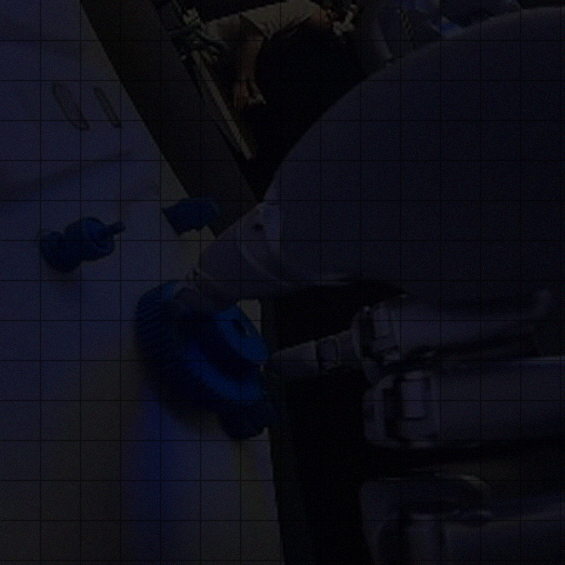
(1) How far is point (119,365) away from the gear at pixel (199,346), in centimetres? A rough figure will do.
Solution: 3 cm
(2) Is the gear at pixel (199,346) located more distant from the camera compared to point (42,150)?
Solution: Yes
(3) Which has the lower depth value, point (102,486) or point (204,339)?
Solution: Point (102,486)
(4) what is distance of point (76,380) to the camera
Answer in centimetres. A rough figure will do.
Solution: 8 cm
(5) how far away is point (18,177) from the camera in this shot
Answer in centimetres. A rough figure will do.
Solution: 8 cm
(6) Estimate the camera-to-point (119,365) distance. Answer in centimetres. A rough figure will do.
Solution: 10 cm
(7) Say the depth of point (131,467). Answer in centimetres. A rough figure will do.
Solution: 9 cm
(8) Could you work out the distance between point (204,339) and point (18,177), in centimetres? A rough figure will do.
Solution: 8 cm
